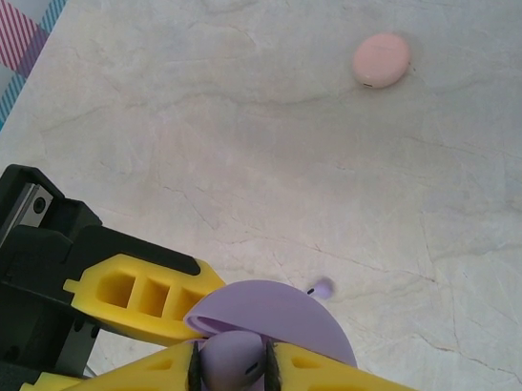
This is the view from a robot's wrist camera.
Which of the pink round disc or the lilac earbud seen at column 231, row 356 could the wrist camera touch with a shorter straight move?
the lilac earbud
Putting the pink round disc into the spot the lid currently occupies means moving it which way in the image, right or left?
left
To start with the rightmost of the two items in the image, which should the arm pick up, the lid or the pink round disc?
the pink round disc
